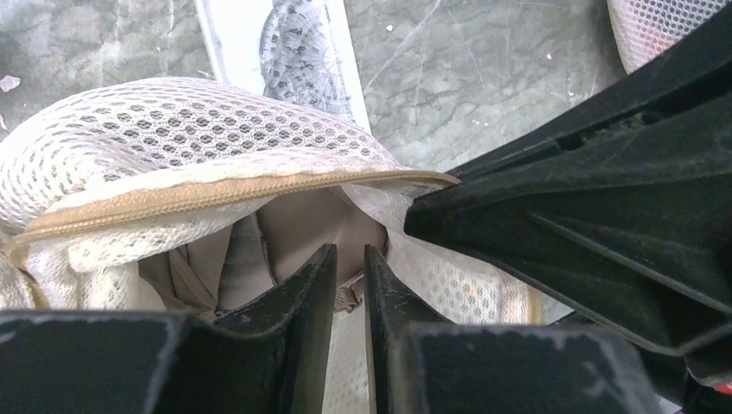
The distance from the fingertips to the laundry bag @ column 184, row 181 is 7.0 centimeters.
